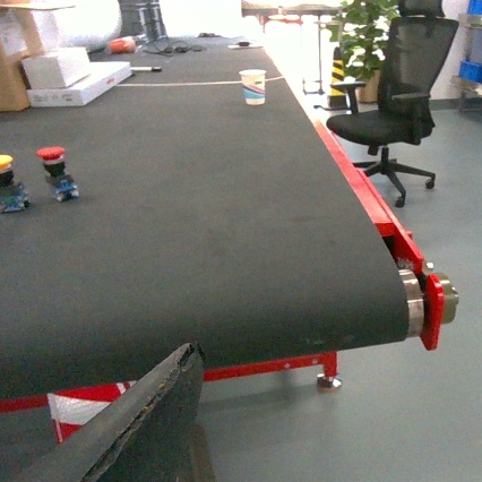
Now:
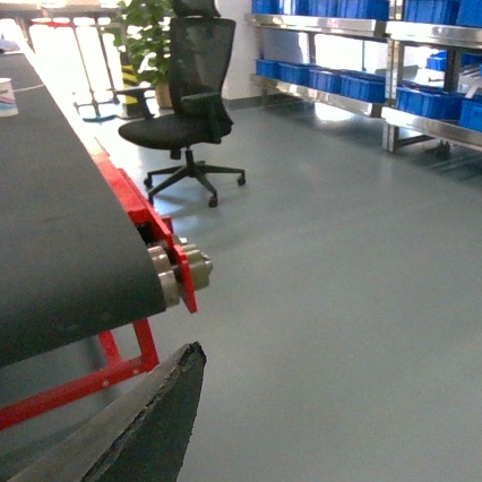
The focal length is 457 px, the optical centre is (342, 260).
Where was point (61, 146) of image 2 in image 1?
[303, 140]
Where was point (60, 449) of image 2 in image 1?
on the gripper
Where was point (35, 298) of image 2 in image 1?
[292, 304]
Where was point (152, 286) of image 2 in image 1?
[400, 314]
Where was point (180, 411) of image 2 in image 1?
on the gripper
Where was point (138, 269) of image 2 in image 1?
[388, 292]
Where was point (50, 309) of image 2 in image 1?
[303, 319]
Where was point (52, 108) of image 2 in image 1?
[291, 100]
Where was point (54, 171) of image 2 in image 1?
[299, 165]
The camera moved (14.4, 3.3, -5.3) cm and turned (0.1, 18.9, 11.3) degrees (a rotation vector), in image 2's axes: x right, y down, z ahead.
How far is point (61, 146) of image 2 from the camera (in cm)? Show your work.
Same point in image 1: (303, 140)
Lens distortion: small
Without the rotation = (303, 140) rotated by (-0.1, -18.9, -11.3) degrees = (116, 156)
Shift in x = 116 − 61 = 55 px
Pixels from centre = 116 − 342 = -226 px
Depth = (focal length × move right − pixels from centre × move ahead) ÷ shift = (457 × 14.4 − (-226) × (-5.3)) ÷ 55 = (6580.8 − 1197.8) ÷ 55 = 5383 ÷ 55 = 97.9 cm
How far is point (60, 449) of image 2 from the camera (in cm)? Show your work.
Same point in image 1: it moves with the camera, so can't triangulate
Depth by eye ≈ 7.0 cm
